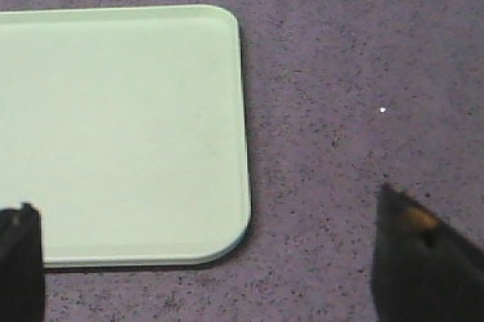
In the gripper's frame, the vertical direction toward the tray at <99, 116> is down.
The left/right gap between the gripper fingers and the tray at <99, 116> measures 7 cm left.
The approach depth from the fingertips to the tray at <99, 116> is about 32 cm.
